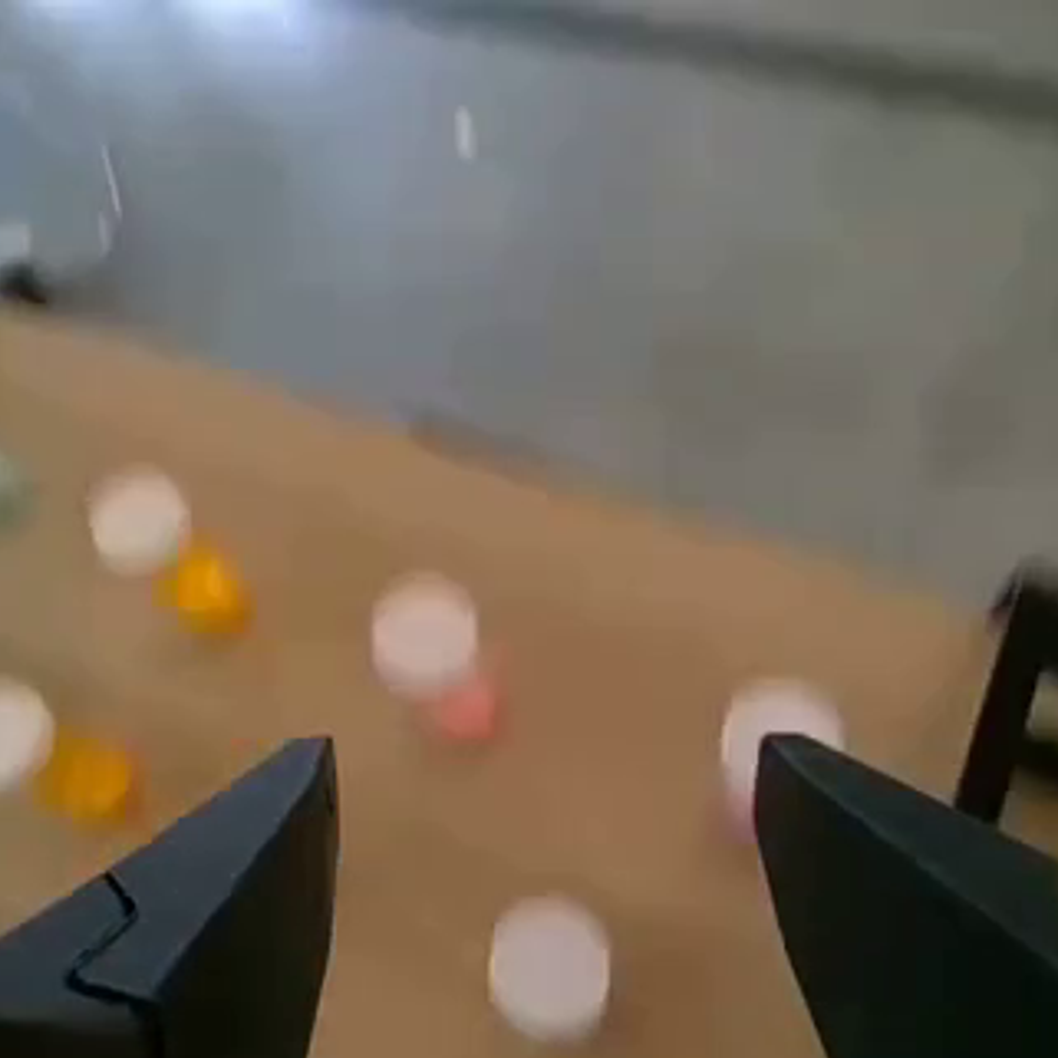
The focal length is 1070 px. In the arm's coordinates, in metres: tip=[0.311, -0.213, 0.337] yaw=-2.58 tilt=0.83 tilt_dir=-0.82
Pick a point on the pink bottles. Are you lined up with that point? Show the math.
Pink bottles: pixel (548, 964)
Spot straight below the gripper: (656, 984)
Offset right in the image ≈ -0.020 m
Offset up in the image ≈ -0.002 m
Image right, in the arm's axes = (cos(yaw), sin(yaw)) = (cos(-2.58), sin(-2.58)) = (-0.846, -0.533)
Image up, in the arm's axes = (-sin(yaw), cos(yaw)) = (0.533, -0.846)
Move = offset right · image right + offset up · image up = -0.020 · (-0.846, -0.533) + (-0.002) · (0.533, -0.846) = (0.016, 0.012) m
Target = tip + move = (0.311, -0.213) + (0.016, 0.012) = (0.327, -0.201) m
Length of the move = √(0.016² + 0.012²) = 0.02000 m
Lined up (within 0.02 m)? 0.02000 ≥ 0.02, so no
